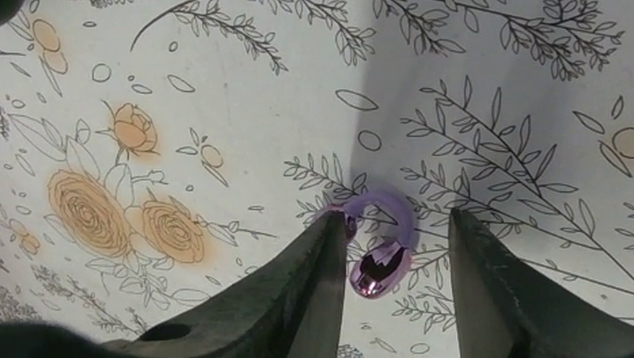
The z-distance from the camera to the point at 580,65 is 4.4 in.
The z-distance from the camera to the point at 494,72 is 4.8 in.
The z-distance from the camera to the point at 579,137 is 4.7 in.
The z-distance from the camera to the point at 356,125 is 5.9 in.
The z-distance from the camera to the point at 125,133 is 7.7 in.
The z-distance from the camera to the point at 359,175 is 6.2 in.
